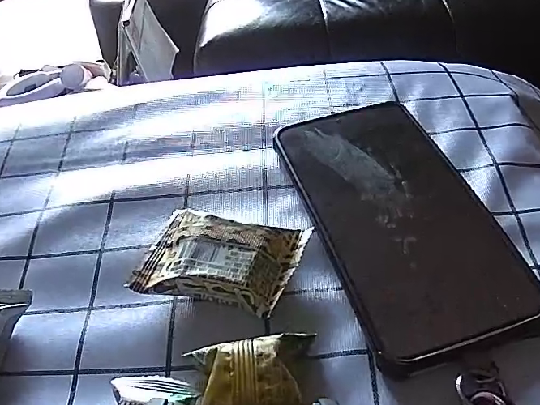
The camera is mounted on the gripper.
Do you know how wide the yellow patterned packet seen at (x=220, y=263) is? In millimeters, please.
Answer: 37
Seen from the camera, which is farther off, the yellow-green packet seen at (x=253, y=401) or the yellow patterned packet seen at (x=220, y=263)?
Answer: yellow patterned packet
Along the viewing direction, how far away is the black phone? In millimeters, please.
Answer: 260
